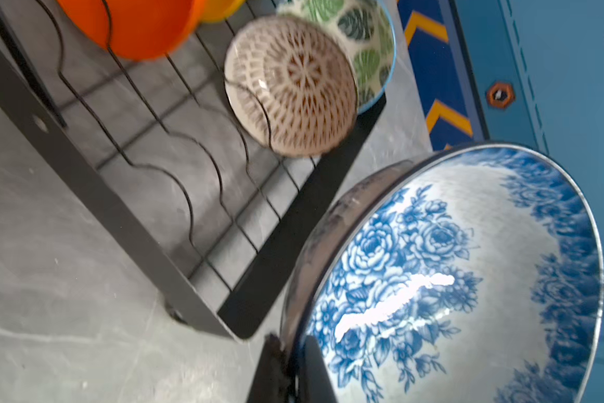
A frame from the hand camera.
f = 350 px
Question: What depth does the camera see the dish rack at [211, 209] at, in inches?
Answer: Around 11.2 in

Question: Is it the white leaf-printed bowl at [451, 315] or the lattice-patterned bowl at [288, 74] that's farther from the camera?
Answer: The lattice-patterned bowl

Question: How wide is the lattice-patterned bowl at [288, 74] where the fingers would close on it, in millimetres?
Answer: Around 109 mm

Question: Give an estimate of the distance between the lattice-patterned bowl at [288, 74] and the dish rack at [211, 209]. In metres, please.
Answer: Around 0.129 m

